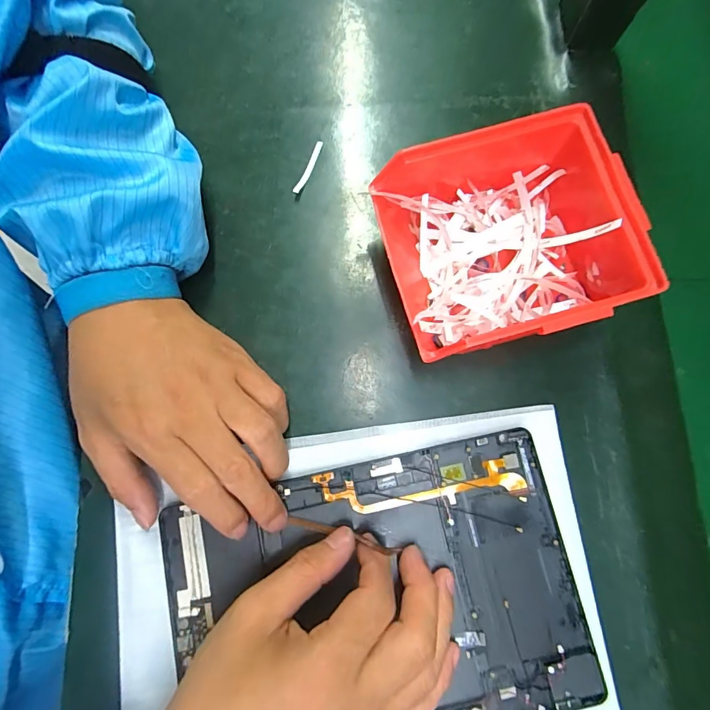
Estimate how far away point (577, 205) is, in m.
0.225
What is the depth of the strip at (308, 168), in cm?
30.4
